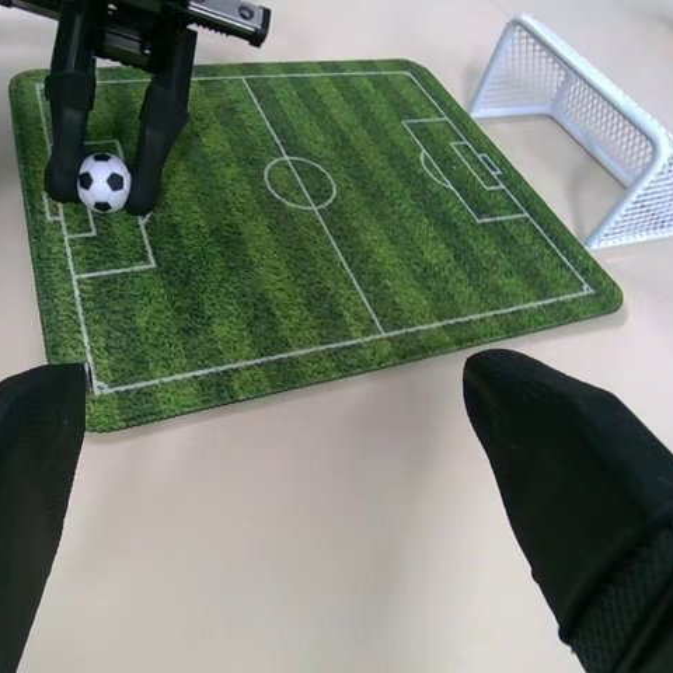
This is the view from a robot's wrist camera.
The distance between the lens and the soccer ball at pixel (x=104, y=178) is 21 cm.
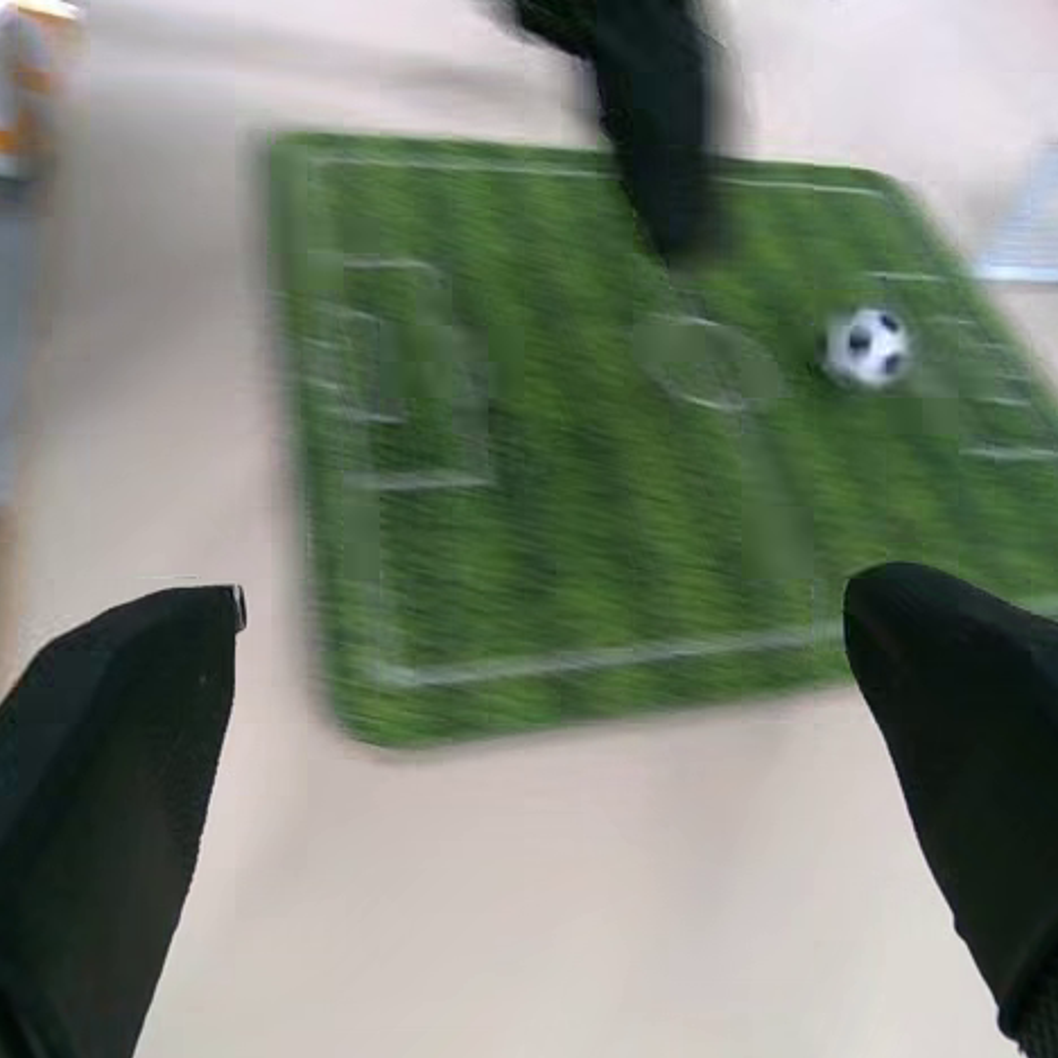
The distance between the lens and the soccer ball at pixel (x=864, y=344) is 25 cm.
